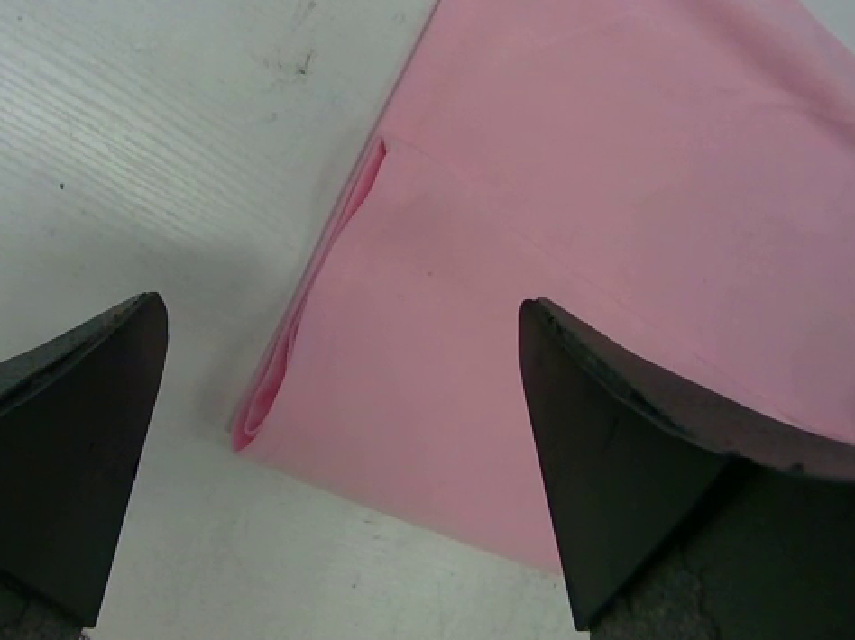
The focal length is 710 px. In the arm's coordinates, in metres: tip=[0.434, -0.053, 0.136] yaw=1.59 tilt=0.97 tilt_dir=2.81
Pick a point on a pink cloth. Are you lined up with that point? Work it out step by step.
Pink cloth: pixel (626, 134)
Going straight down, the gripper lands at: (212, 273)
Offset right in the picture ≈ 0.193 m
Offset up in the picture ≈ 0.062 m
Picture right, in the arm's axes = (cos(yaw), sin(yaw)) = (cos(1.59), sin(1.59)) = (-0.019, 1.000)
Picture up, in the arm's axes = (-sin(yaw), cos(yaw)) = (-1.000, -0.019)
Move = offset right × picture right + offset up × picture up = 0.193 × (-0.019, 1.000) + 0.062 × (-1.000, -0.019) = (-0.066, 0.192) m
Target = tip + move = (0.434, -0.053) + (-0.066, 0.192) = (0.368, 0.139) m
Distance to move = √((-0.066)² + 0.192²) = 0.203 m
Lined up (within 0.02 m)? 0.203 ≥ 0.02, so no
